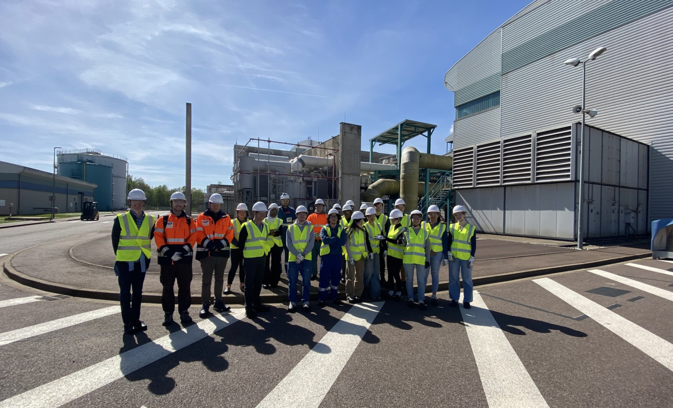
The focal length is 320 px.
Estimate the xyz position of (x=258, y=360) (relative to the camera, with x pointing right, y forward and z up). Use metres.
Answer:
(-0.91, 3.67, -1.82)

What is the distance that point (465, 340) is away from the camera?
14.1ft

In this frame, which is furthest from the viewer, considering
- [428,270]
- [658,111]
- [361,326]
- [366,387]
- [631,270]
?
[658,111]

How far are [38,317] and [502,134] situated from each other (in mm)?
28475

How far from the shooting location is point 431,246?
19.7ft

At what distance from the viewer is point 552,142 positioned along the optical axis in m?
15.9

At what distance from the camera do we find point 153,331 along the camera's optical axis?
4570 millimetres

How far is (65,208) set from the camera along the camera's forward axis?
5234 cm

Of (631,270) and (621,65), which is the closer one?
(631,270)

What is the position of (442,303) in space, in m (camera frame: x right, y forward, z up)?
(2.04, 6.07, -1.91)

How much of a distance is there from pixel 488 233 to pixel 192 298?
713 inches

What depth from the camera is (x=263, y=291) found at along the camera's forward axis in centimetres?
651

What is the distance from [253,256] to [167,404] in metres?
2.65

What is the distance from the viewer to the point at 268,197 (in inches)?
830

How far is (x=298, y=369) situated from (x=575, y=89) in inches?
999

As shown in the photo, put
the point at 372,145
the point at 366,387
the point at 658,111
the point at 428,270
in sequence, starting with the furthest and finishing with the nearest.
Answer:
the point at 372,145, the point at 658,111, the point at 428,270, the point at 366,387

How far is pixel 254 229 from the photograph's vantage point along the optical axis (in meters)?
5.34

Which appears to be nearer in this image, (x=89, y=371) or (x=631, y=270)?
(x=89, y=371)

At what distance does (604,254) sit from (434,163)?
15.3 meters

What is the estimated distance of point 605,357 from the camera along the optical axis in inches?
149

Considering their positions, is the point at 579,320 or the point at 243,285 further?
the point at 243,285

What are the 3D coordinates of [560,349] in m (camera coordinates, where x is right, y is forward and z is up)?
(2.84, 4.02, -1.85)

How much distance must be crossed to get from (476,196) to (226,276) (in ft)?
56.1
